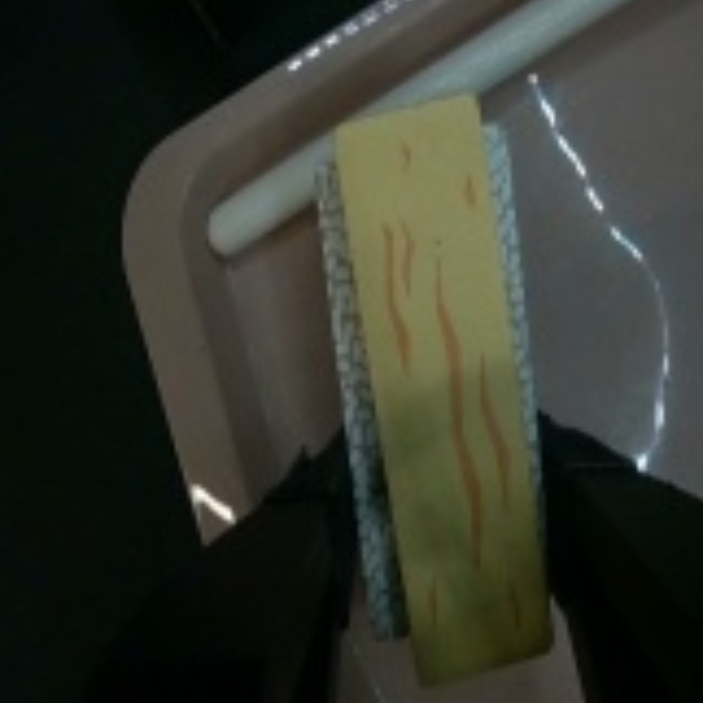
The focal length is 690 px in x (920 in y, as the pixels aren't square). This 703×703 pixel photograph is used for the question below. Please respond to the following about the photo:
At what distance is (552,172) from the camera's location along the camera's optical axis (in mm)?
159

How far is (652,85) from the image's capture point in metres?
0.158

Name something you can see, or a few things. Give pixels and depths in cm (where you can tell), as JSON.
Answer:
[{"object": "yellow egg sushi", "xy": [443, 390]}, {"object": "pink plate", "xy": [683, 303], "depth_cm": 15.8}]

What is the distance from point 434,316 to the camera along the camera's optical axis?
0.101 meters

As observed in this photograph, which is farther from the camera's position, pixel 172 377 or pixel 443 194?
pixel 172 377

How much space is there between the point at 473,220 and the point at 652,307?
80 millimetres

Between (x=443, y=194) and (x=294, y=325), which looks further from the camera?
(x=294, y=325)

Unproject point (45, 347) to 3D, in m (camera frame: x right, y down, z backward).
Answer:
(-0.070, -0.001, -0.163)

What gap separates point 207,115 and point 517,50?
6.6 cm

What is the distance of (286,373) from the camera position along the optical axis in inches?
6.30

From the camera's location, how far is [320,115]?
0.500 feet

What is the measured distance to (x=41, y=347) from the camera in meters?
0.163

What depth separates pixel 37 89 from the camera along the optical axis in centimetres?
16.2

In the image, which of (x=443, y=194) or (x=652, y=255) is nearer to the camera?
(x=443, y=194)

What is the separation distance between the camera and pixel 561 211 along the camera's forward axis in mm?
159

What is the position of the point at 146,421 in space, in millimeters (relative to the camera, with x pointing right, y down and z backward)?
(-47, 12, -163)

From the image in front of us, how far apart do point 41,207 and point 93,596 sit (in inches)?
2.69
